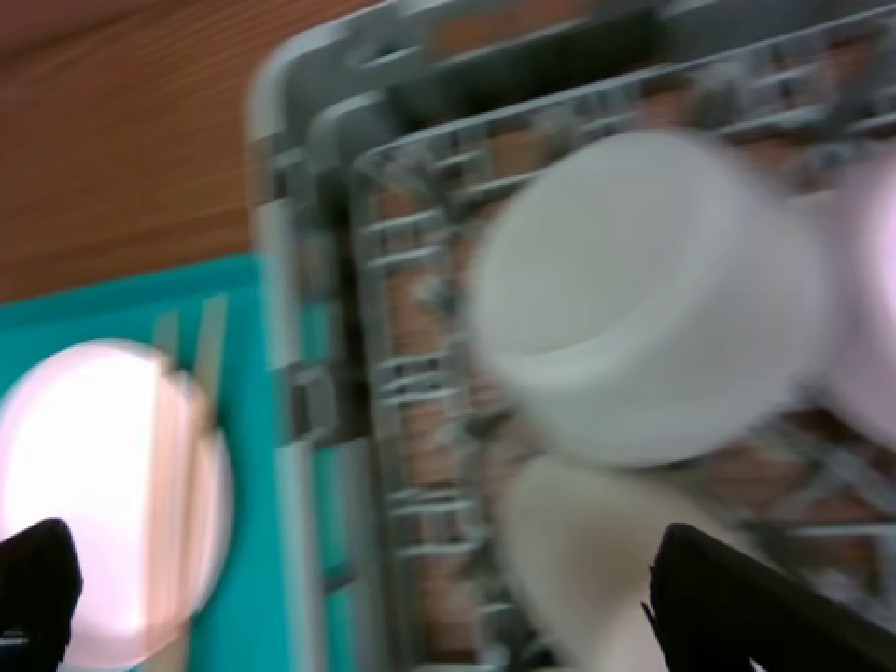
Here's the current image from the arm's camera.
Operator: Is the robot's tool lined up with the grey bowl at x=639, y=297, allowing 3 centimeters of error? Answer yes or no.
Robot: No
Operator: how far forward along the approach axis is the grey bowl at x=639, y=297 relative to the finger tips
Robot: Estimated 8.4 centimeters.
